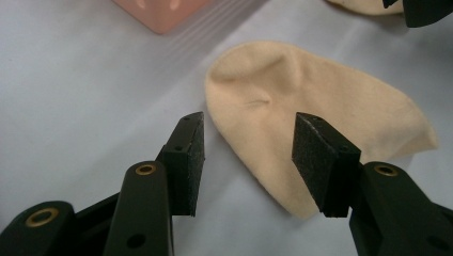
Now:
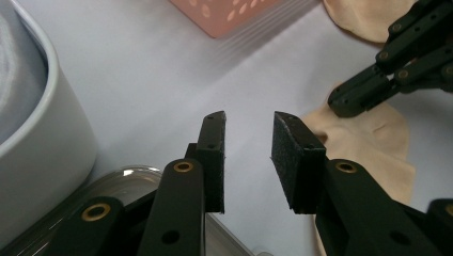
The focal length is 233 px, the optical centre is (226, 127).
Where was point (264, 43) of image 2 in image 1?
[229, 32]
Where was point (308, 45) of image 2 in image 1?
[286, 28]
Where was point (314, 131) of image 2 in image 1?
hidden
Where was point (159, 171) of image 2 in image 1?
hidden
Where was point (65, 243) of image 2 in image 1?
on the gripper
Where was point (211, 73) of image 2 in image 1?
[157, 82]
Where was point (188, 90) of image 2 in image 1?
[127, 110]
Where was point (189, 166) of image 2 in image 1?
on the gripper
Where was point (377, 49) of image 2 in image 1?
[377, 24]
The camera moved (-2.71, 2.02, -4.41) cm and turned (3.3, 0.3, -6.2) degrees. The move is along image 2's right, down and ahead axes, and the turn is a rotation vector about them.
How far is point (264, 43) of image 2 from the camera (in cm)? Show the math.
Match in image 1: (229, 32)
Lens distortion: small
With the camera's turn undone = (229, 32) rotated by (-3.3, -0.3, 6.2) degrees = (237, 48)
Shift in x = 237 - 264 = -27 px
Pixels from centre = 237 - 226 = 11 px
Depth = (focal length * move right - pixels from centre * move ahead) / shift = (233 * (-2.71) - 11 * (-4.41)) / (-27) = (-631.43 - (-48.51)) / (-27) = -582.92 / (-27) = 21.6 cm
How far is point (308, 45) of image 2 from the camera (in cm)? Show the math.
Match in image 1: (286, 28)
Lens distortion: small
With the camera's turn undone = (286, 28) rotated by (-3.3, -0.3, 6.2) degrees = (293, 50)
Shift in x = 293 - 308 = -15 px
Pixels from centre = 293 - 226 = 67 px
Depth = (focal length * move right - pixels from centre * move ahead) / shift = (233 * (-2.71) - 67 * (-4.41)) / (-15) = (-631.43 - (-295.47)) / (-15) = -335.96 / (-15) = 22.4 cm
